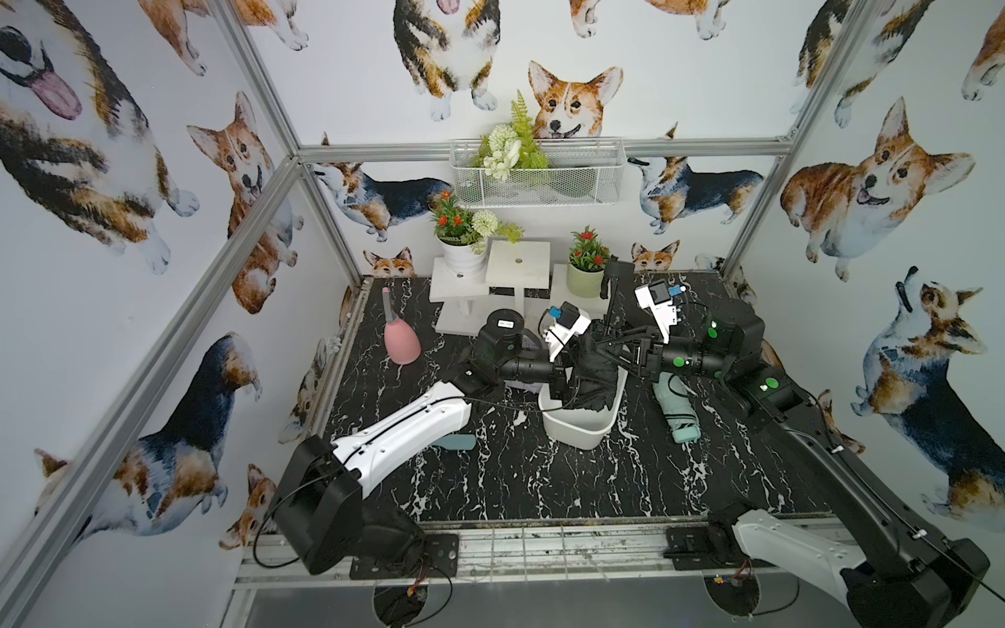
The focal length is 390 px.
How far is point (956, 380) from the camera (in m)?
0.629
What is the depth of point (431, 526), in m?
0.808
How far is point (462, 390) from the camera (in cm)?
56.8
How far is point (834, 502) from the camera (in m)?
0.453
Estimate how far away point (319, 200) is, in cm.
102.2
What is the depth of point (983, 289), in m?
0.584
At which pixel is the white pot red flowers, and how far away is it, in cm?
(461, 239), 90.5 cm
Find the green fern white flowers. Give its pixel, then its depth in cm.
(505, 149), 80.7 cm
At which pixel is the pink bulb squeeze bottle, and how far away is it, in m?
(403, 346), 0.998 m
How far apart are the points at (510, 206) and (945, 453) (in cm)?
91.8
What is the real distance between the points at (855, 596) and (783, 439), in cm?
17.5
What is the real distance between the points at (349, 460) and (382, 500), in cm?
46.1
